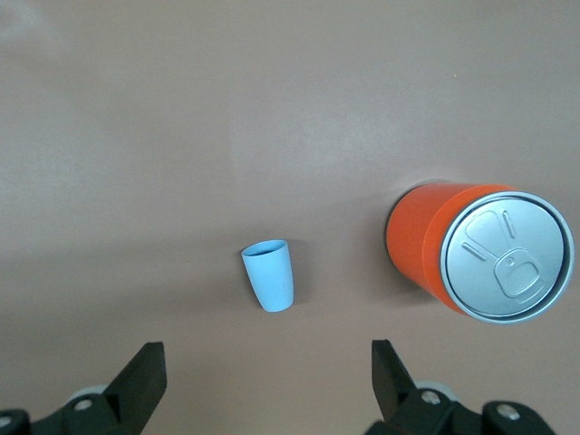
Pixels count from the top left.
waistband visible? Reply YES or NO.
NO
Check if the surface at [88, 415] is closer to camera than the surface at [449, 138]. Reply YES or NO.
YES
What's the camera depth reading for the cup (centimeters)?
It's about 56.2cm away.
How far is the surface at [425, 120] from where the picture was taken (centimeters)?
About 60.2cm from the camera.
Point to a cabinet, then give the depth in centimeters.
I can't see the cabinet here.
